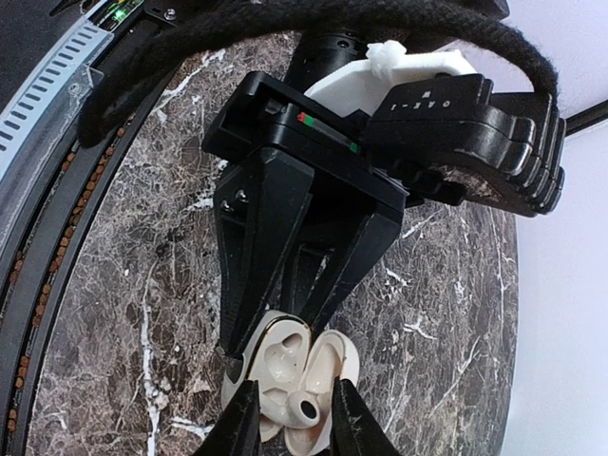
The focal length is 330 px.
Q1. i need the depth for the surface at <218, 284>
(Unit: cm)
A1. Roughly 26.4 centimetres.

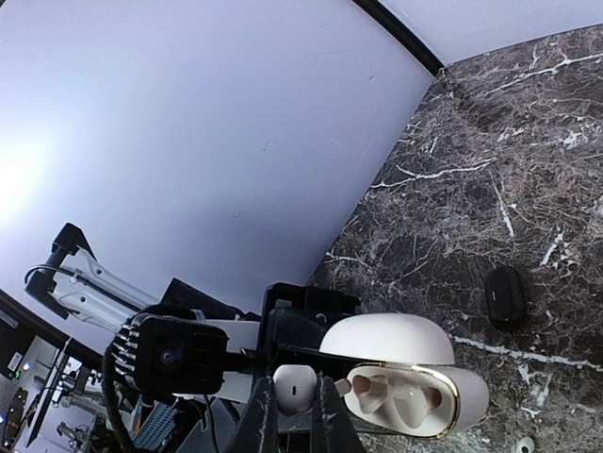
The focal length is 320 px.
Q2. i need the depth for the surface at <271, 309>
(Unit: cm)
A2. Roughly 18.9 centimetres.

